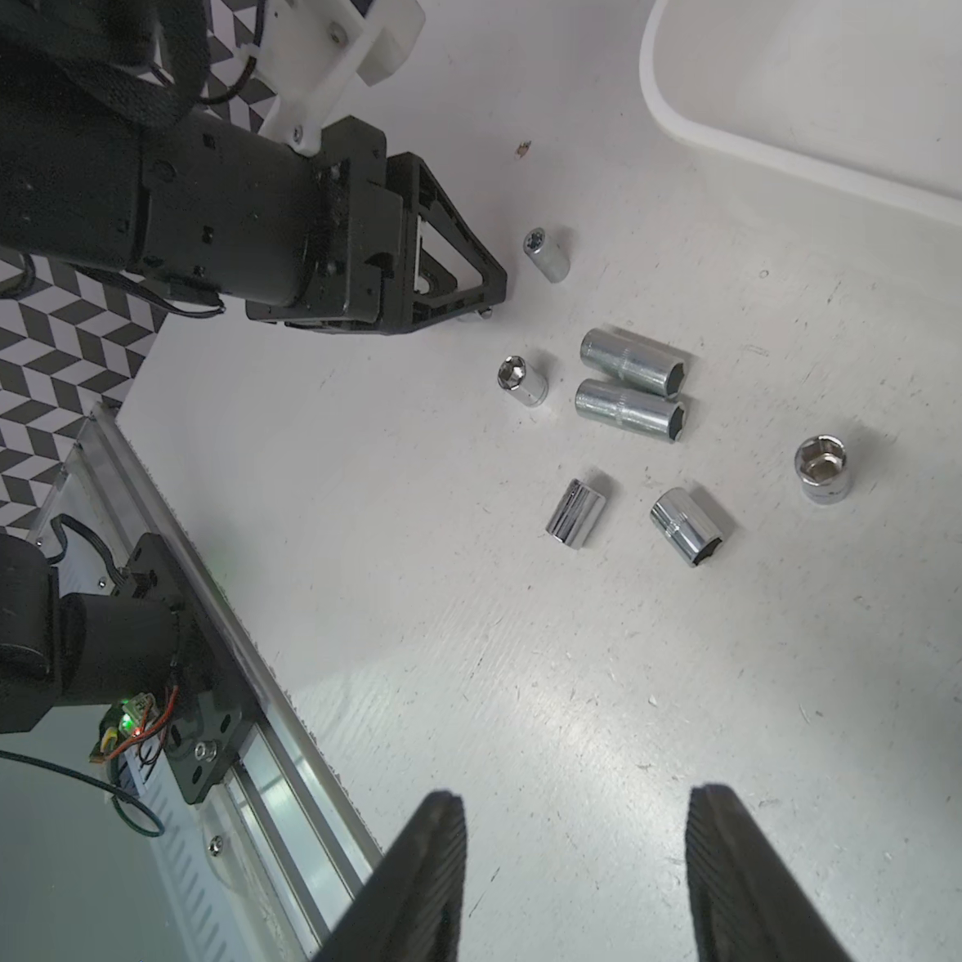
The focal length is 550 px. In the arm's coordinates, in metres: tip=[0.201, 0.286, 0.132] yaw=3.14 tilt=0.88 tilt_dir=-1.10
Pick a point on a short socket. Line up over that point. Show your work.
Short socket: pixel (824, 470)
Where the gripper would land: (702, 733)
Offset right in the image ≈ 0.049 m
Offset up in the image ≈ 0.081 m
Image right, in the arm's axes = (cos(yaw), sin(yaw)) = (cos(3.14), sin(3.14)) = (-1.000, 0.002)
Image up, in the arm's axes = (-sin(yaw), cos(yaw)) = (-0.002, -1.000)
Move = offset right × image right + offset up × image up = 0.049 × (-1.000, 0.002) + 0.081 × (-0.002, -1.000) = (-0.049, -0.081) m
Goal = tip + move = (0.201, 0.286) + (-0.049, -0.081) = (0.152, 0.205) m
Distance to move = √((-0.049)² + (-0.081)²) = 0.095 m
Lined up before moving (within 0.02 m)? 0.095 ≥ 0.02, so no
